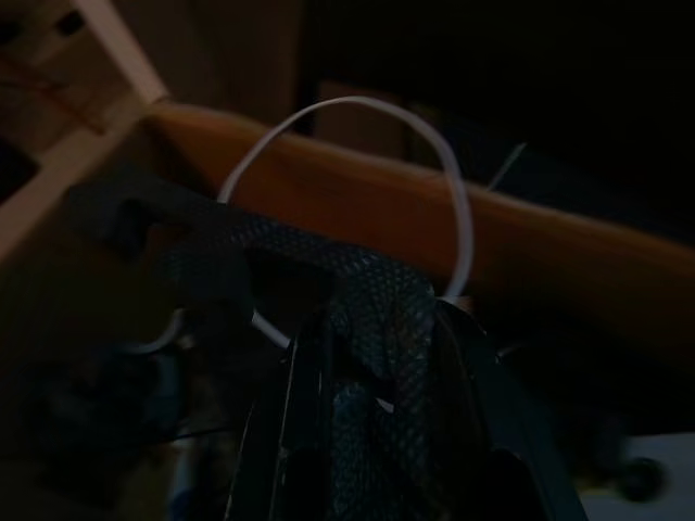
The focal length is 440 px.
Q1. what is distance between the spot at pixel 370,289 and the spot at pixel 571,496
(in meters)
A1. Around 0.051 meters.

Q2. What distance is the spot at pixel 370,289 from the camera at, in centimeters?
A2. Around 9.7 centimeters.

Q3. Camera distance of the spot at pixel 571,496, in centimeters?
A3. Around 6.2 centimeters.

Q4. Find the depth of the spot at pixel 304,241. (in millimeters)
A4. Around 108 millimeters.

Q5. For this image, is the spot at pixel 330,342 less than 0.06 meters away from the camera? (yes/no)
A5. No.

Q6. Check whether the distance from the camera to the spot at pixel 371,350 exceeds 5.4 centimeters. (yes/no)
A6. Yes.

